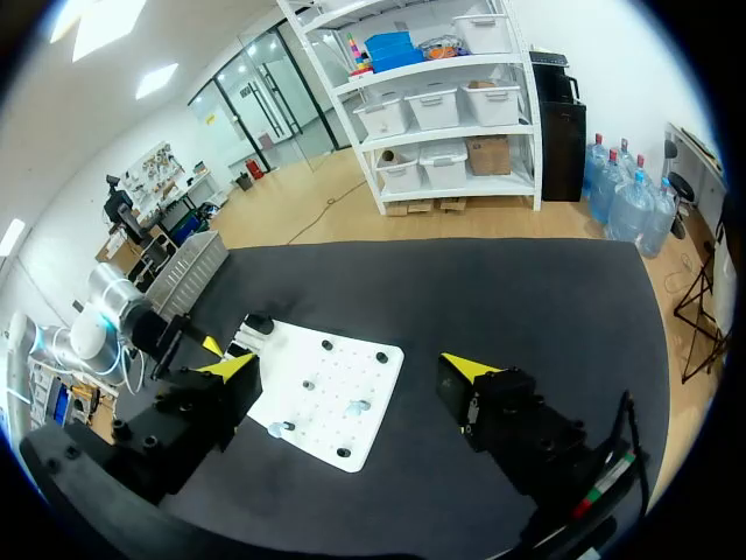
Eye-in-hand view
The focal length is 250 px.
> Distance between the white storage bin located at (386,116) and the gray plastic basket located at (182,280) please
52.7 in
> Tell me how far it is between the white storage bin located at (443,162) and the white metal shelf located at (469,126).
11.8 in
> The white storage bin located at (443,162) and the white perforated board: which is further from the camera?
The white storage bin
